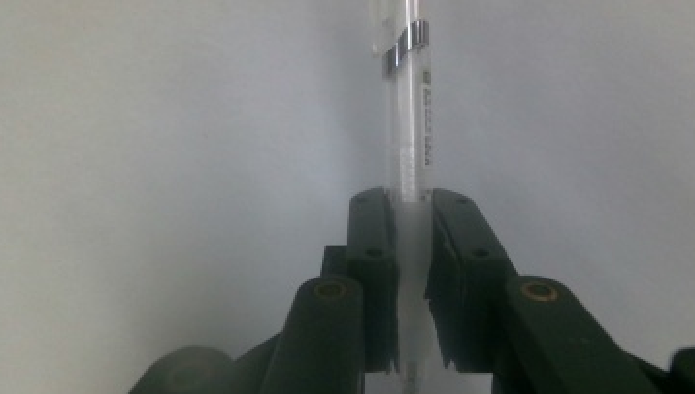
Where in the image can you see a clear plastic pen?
(410, 109)

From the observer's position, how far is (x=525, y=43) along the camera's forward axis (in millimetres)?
148

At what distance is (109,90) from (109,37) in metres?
0.02

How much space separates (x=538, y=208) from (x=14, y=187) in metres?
0.17

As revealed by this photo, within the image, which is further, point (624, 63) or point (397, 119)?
point (624, 63)

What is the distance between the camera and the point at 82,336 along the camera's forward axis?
0.444 feet

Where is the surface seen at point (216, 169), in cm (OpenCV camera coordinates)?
(-4.4, -0.9, 14.4)

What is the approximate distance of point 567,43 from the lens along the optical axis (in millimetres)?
148

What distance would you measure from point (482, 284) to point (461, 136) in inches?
3.14

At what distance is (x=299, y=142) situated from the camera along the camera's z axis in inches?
5.68

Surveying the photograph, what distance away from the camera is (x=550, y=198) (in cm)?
13.7

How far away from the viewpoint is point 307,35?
15.2 centimetres

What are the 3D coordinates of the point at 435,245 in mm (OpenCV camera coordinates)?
(18, 10, 87)

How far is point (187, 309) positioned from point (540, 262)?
0.11 m

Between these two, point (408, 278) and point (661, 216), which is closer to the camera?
point (408, 278)

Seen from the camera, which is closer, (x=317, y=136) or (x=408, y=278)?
(x=408, y=278)

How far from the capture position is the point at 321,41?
15.1cm

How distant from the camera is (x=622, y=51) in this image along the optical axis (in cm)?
14.6
